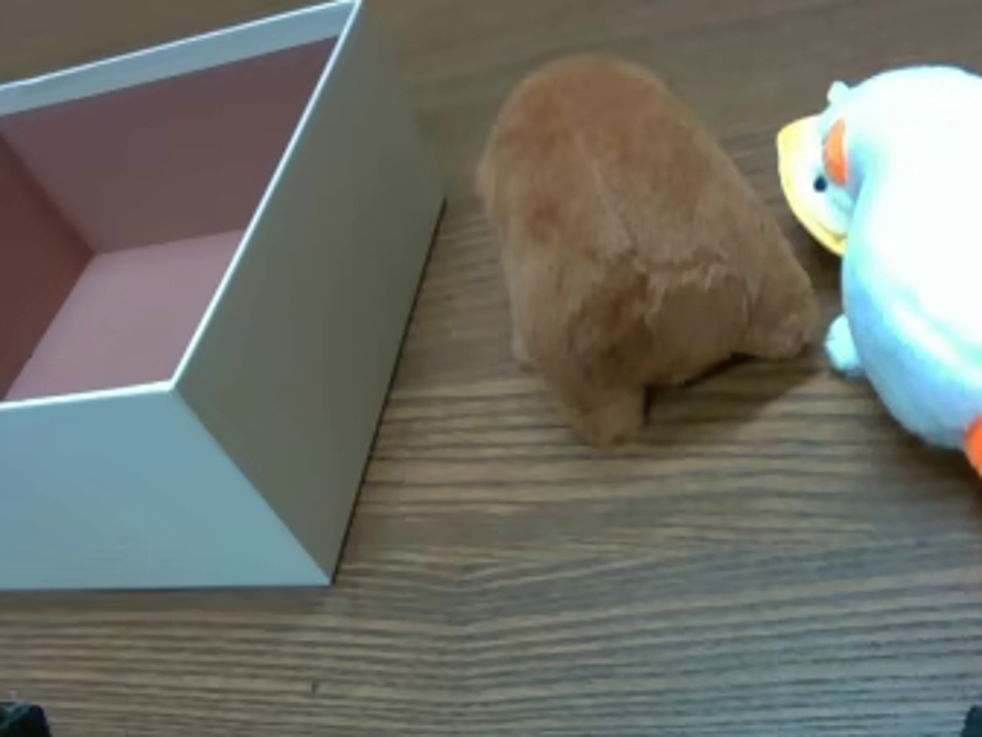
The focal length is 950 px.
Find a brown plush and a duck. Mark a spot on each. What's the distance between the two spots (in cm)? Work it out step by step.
Brown plush: at (657, 284), depth ≈ 24.4 cm
Duck: at (980, 208), depth ≈ 21.6 cm
Gap across the image ≈ 7.1 cm
Depth gap = 24.4 - 21.6 = 2.8 cm
Total distance = √(gap across the image² + depth gap²) = √(7.1² + 2.8²) = 7.6 cm
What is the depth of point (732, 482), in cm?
26.7
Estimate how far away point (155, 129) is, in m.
0.40
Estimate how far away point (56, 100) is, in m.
0.40
